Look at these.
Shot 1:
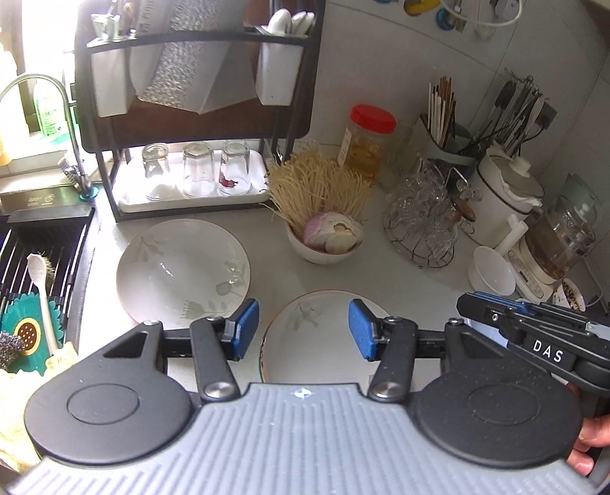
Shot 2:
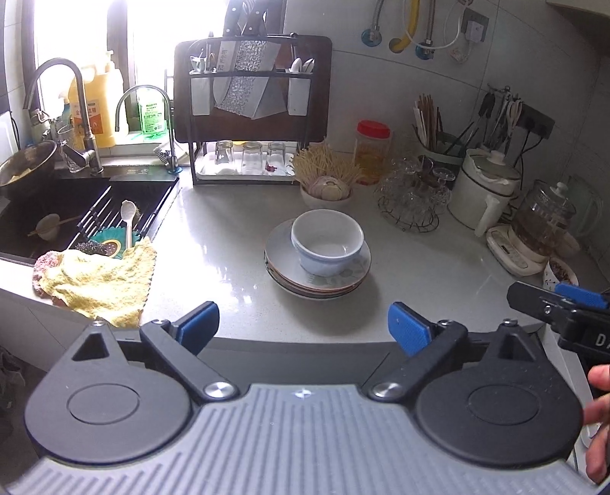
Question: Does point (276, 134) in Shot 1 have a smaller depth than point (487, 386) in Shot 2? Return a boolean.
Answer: False

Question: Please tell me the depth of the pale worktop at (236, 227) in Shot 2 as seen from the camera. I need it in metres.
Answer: 0.590

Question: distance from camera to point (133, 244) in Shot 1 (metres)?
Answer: 0.351

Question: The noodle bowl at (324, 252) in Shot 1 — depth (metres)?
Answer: 0.389

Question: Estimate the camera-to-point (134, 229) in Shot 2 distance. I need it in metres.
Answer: 0.662

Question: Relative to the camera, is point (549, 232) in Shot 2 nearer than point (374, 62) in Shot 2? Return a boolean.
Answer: True

